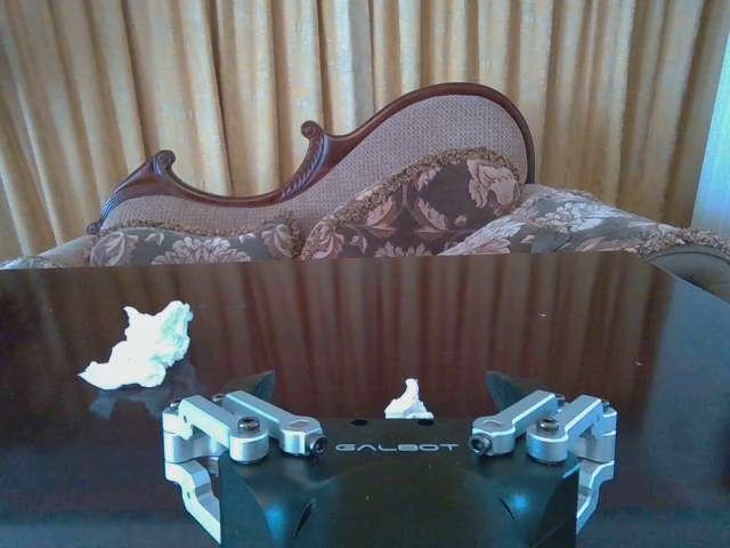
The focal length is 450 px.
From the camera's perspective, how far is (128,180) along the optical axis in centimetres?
169.1

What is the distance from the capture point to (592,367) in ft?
0.958

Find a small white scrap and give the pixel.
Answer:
[407,400]

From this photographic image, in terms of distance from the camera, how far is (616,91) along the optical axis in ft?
6.616

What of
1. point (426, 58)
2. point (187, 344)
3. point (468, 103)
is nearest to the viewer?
point (187, 344)

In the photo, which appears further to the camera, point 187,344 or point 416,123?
point 416,123

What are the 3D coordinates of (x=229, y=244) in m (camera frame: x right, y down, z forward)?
(-0.438, -0.107, 1.505)

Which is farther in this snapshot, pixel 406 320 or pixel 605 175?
pixel 605 175

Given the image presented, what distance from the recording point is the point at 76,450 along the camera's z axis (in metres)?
0.237

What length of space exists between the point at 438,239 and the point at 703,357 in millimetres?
1116

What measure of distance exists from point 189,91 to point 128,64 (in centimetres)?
29.1

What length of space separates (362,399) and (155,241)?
139.7cm

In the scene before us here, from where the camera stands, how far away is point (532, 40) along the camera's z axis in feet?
6.525

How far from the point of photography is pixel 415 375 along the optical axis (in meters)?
0.291

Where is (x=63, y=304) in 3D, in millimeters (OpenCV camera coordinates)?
(-290, 27, 432)

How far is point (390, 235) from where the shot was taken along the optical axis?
1.416 m

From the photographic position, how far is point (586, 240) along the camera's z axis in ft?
3.247

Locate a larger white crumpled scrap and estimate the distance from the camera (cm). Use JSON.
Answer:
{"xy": [143, 346], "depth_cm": 30.1}

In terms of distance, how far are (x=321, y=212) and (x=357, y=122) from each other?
2.157 ft
